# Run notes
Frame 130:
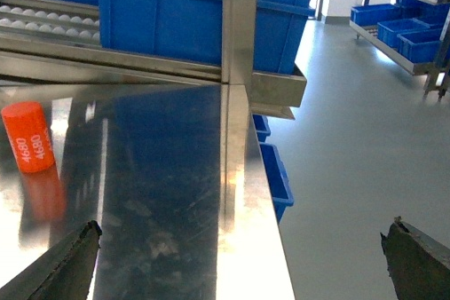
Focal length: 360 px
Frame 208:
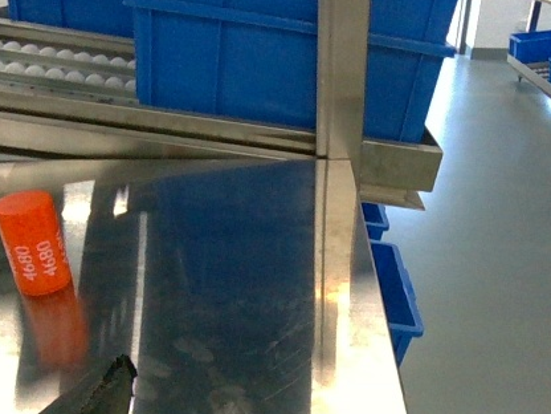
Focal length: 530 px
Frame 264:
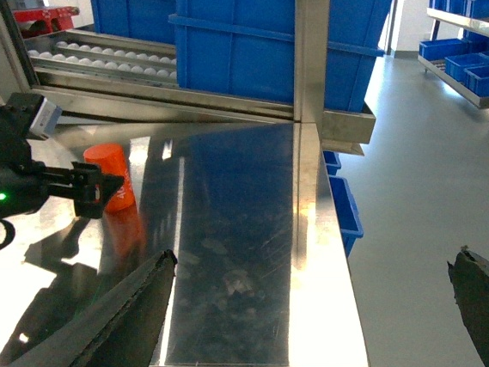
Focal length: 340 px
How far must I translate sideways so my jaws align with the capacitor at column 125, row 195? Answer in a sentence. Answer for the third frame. The TCP must translate sideways to align with the capacitor at column 125, row 195, by 23 centimetres to the left.
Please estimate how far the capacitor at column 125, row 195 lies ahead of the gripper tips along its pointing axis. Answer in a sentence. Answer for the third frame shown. In the gripper's forward direction, the gap from the tips to the capacitor at column 125, row 195 measures 32 centimetres.
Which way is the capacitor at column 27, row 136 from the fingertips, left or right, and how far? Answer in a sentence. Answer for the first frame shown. The TCP must translate sideways to align with the capacitor at column 27, row 136, by 24 centimetres to the left.
